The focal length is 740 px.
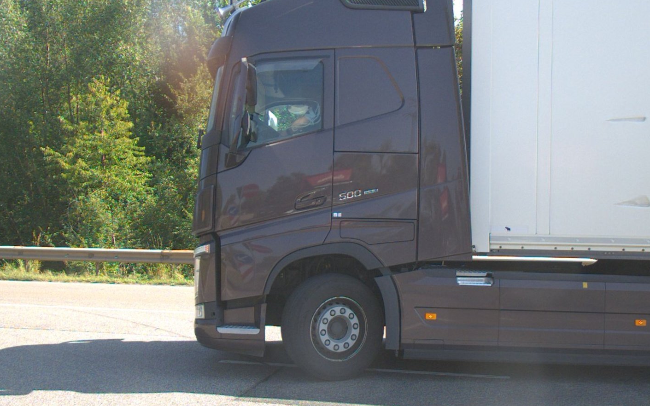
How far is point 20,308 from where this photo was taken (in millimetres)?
12350

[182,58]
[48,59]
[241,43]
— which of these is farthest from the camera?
[48,59]

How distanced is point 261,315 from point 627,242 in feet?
11.8

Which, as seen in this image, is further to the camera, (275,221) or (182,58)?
(182,58)

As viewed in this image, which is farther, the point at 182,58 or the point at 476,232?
the point at 182,58

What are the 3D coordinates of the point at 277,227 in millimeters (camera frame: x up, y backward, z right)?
(-221, -7085, -451)

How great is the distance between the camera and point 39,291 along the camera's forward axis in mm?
14917

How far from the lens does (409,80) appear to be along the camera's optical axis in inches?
280

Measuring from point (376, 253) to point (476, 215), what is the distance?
1016 mm

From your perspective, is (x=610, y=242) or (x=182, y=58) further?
(x=182, y=58)

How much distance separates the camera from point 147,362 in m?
7.89

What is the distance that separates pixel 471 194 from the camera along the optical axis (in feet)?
23.4

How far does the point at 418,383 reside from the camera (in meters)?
6.96

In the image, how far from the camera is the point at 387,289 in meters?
7.23

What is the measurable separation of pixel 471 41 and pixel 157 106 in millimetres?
29084

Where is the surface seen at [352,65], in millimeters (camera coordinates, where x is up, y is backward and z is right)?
(1270, -7232, 269)

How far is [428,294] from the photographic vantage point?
705 centimetres

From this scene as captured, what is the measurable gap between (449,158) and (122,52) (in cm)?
2805

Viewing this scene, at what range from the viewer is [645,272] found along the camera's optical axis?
7602 mm

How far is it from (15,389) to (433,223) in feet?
13.4

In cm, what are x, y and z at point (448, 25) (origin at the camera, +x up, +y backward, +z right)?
(164, -726, 120)

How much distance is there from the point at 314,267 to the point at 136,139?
26834mm

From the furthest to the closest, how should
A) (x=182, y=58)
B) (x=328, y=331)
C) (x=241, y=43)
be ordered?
1. (x=182, y=58)
2. (x=241, y=43)
3. (x=328, y=331)
